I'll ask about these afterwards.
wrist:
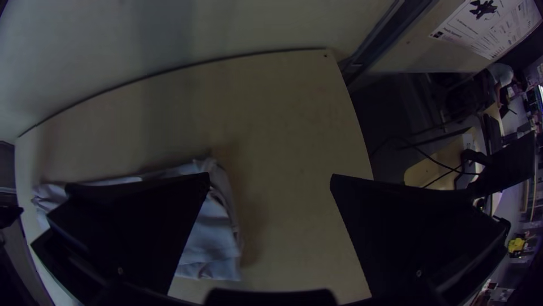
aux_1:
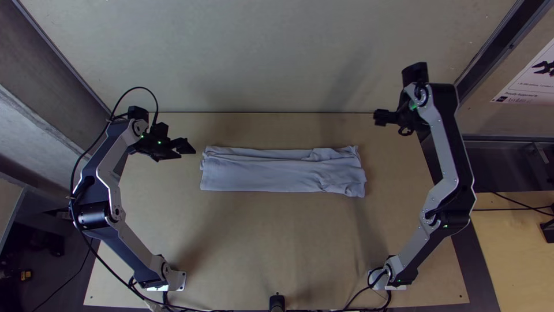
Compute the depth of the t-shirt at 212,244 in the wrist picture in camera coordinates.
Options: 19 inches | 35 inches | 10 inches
10 inches
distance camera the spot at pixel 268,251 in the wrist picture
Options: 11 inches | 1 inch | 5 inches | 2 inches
11 inches
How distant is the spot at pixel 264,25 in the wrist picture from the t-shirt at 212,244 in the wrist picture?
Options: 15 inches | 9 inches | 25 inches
15 inches
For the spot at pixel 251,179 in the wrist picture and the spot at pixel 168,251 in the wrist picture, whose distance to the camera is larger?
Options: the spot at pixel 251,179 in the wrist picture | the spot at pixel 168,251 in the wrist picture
the spot at pixel 251,179 in the wrist picture
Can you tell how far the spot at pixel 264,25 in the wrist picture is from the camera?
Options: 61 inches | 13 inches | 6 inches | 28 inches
13 inches
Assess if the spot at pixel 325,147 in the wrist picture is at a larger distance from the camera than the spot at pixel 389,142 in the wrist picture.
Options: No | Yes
No
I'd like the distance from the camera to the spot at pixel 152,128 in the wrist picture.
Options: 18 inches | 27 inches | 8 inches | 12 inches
12 inches
